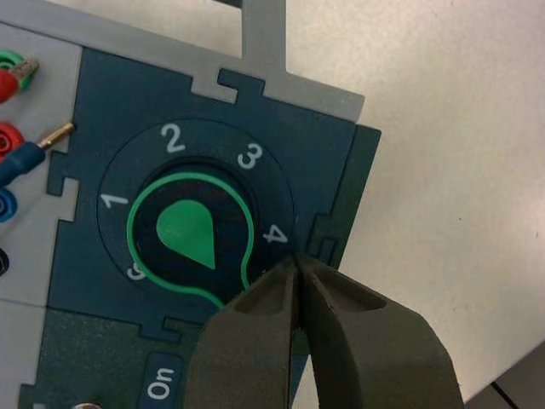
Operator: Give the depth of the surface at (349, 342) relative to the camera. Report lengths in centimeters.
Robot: 7.4
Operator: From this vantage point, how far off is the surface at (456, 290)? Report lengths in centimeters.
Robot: 26.4
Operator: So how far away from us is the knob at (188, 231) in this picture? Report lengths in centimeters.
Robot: 12.1
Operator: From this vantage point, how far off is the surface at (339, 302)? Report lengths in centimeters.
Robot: 9.4
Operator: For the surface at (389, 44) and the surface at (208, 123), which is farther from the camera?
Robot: surface at (389, 44)
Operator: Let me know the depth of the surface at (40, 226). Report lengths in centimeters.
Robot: 13.7
